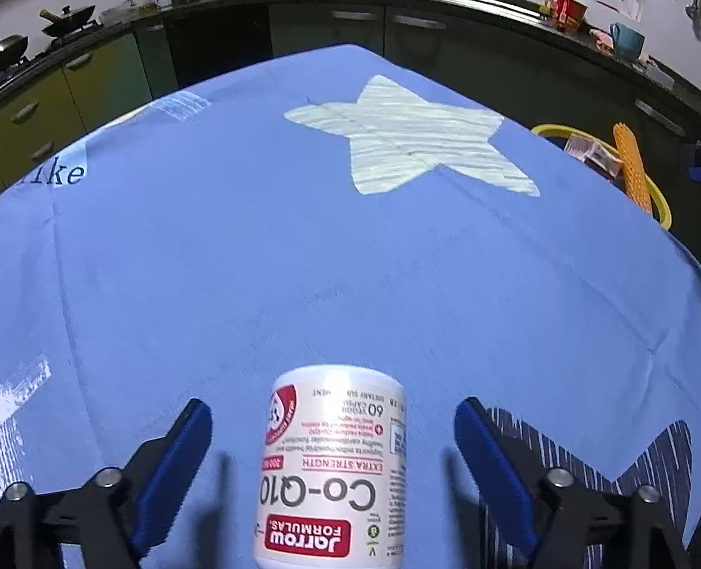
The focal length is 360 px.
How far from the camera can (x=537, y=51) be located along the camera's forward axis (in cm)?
60.5

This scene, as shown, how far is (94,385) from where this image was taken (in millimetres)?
141

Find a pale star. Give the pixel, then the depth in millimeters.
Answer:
(405,141), 276 millimeters

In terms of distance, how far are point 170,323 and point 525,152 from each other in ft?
1.02

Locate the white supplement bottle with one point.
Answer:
[331, 500]

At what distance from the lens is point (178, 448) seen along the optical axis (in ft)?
0.26

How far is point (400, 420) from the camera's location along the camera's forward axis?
0.332ft

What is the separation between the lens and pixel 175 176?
247 millimetres

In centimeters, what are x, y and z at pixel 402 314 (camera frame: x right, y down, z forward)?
(2.5, 1.4, 17.1)

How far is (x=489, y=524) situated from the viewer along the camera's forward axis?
11.0cm

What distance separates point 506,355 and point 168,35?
1.67 meters

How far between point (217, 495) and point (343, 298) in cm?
10.9

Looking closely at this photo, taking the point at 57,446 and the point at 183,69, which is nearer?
the point at 57,446

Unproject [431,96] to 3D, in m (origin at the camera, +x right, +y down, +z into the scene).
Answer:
(0.090, -0.207, 0.344)

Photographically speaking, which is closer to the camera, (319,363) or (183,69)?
(319,363)

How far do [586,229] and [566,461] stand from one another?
174 millimetres

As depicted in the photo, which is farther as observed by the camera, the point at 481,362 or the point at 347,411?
the point at 481,362

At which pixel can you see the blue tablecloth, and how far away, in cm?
(227, 255), 19.4 cm

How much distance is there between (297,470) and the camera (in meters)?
0.09

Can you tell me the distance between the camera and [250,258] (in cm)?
19.3
